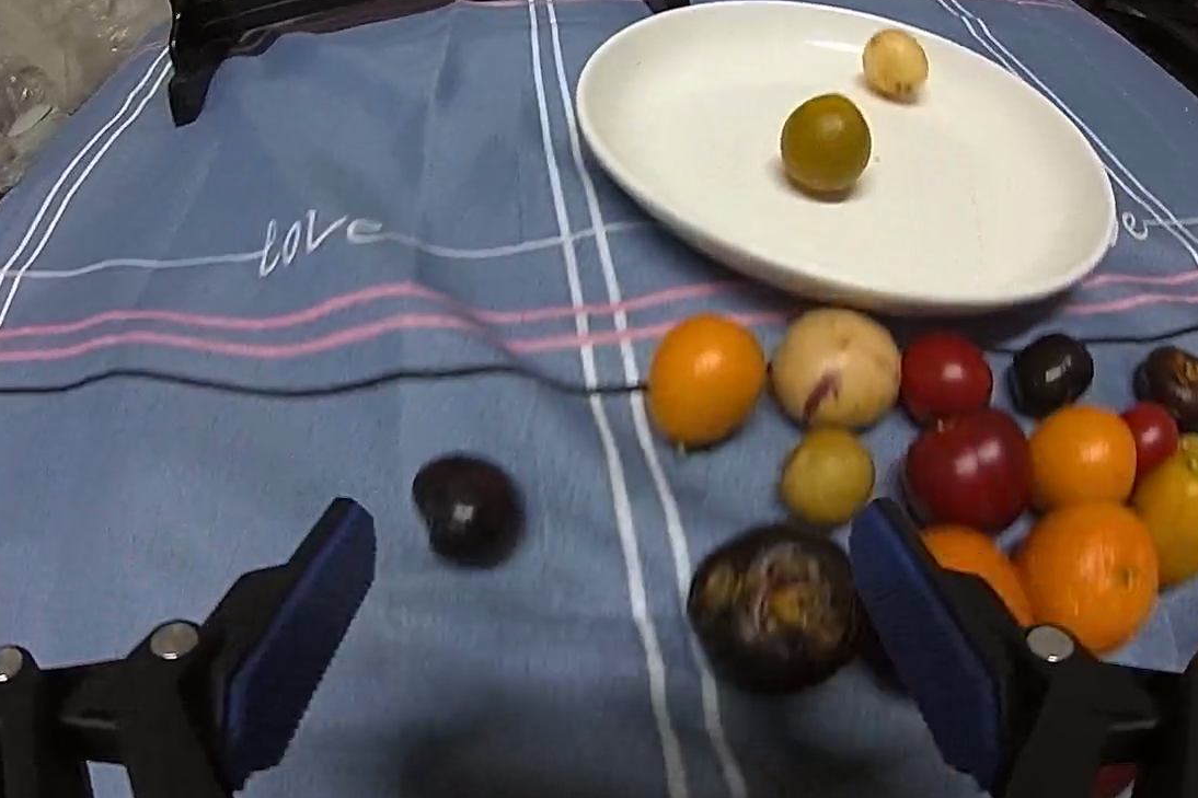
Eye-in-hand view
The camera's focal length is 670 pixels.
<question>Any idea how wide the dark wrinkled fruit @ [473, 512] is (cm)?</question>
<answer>My estimate is 2.6 cm.</answer>
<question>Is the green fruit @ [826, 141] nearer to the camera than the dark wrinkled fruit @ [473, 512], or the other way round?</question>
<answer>The closer one is the dark wrinkled fruit.</answer>
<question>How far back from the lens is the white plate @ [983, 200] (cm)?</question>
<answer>27.8 cm.</answer>
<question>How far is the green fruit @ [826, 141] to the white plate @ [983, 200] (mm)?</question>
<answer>The distance is about 91 mm.</answer>
